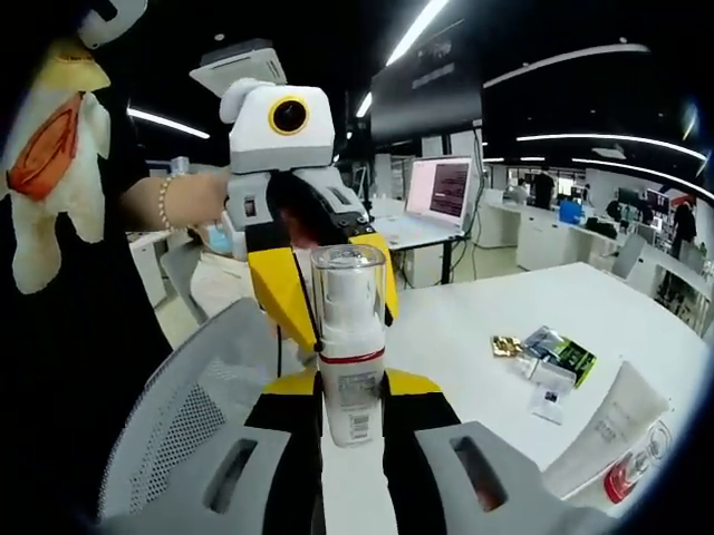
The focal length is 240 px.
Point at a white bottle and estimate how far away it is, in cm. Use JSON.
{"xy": [348, 272], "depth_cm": 8.5}
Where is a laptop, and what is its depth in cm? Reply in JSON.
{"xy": [432, 217], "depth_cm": 76.8}
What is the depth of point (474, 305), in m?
0.514
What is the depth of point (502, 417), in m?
0.223
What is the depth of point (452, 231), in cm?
65.7
